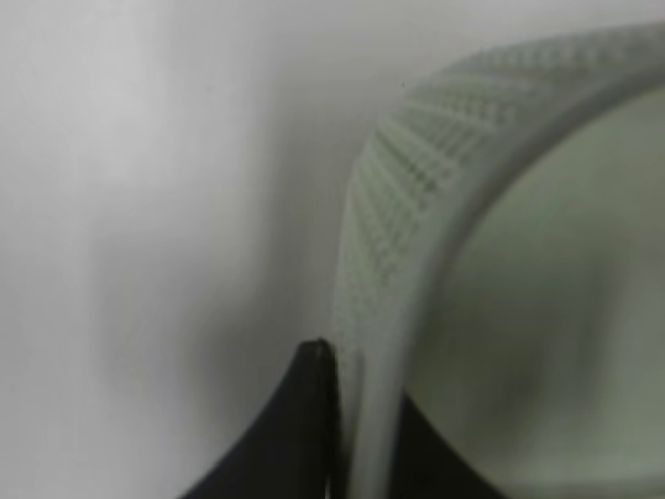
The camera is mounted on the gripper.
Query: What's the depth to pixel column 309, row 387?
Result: About 9.8 centimetres.
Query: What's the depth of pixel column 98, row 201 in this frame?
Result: About 17.5 centimetres.
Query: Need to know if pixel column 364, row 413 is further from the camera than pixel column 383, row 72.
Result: Nope.
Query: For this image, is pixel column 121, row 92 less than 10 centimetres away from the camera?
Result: Nope.
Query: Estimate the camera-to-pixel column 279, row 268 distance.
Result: About 18.9 centimetres.
